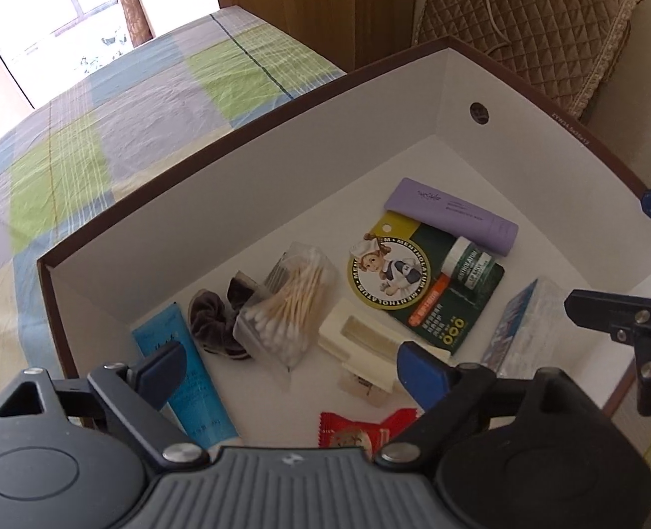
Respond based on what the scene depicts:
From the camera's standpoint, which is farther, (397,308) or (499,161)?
(499,161)

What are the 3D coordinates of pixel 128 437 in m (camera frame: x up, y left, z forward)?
(-0.038, 0.041, 0.066)

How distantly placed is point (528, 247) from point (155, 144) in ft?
1.282

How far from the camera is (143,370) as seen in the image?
100mm

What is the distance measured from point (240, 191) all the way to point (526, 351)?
0.214 metres

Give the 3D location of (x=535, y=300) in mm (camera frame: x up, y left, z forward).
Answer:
(-24, -138, 216)

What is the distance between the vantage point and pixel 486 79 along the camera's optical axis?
0.822 feet

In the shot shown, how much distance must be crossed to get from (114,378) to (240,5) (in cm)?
66.3

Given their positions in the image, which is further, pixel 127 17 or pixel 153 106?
pixel 127 17

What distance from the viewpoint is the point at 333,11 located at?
0.654 meters

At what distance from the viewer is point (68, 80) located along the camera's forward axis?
66.91 inches

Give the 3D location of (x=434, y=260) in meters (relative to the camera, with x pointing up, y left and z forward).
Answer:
(0.003, -0.088, 0.291)

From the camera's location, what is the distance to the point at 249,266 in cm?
29.4

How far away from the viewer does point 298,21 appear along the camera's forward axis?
625 mm

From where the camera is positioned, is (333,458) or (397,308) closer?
(333,458)

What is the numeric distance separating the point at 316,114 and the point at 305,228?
103 millimetres

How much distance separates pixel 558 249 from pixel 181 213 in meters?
0.309

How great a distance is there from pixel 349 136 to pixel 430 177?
9.7 cm

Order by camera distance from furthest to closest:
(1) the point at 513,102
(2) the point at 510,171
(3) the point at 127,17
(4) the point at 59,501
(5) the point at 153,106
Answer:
1. (3) the point at 127,17
2. (5) the point at 153,106
3. (2) the point at 510,171
4. (1) the point at 513,102
5. (4) the point at 59,501

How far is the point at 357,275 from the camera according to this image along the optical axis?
0.946 feet

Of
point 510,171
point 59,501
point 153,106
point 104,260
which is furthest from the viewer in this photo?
point 153,106

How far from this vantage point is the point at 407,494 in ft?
0.168

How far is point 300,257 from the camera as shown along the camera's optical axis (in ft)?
0.834
